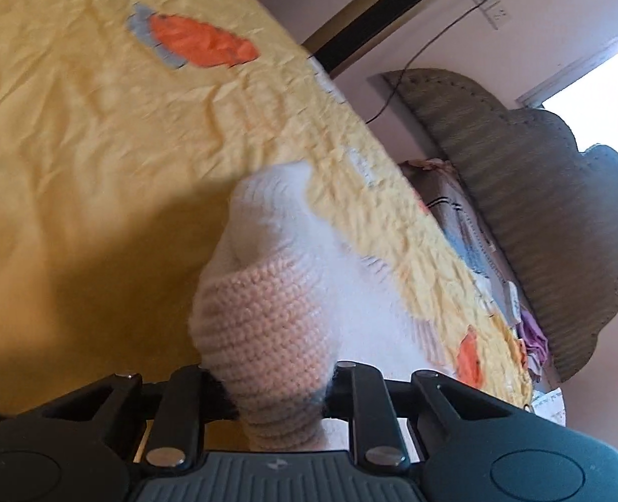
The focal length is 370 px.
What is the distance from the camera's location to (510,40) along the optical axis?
3.571 ft

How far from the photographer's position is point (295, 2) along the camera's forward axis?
1188 millimetres

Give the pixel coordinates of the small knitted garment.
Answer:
(271,304)

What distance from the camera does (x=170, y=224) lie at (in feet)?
0.723

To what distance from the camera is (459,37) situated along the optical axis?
3.708ft

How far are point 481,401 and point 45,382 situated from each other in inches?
6.37

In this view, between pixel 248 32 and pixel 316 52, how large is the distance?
0.446 meters

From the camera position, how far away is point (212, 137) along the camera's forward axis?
0.967 ft

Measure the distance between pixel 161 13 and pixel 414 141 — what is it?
1.223 metres

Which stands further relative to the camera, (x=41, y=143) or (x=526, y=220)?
(x=526, y=220)

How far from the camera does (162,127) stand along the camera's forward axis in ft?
0.831

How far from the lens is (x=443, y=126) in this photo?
1321mm

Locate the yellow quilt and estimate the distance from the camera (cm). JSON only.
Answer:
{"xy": [30, 135], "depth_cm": 16.1}

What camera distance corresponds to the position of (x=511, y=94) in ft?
3.976

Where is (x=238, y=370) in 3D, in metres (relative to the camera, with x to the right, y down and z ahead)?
(-0.020, 0.034, 0.101)

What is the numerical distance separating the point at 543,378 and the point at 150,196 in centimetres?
157.7

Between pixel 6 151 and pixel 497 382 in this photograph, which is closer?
pixel 6 151

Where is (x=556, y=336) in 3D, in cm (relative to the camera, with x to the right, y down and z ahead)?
(141.1, 46.7, 174.6)

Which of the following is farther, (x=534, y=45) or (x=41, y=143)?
(x=534, y=45)
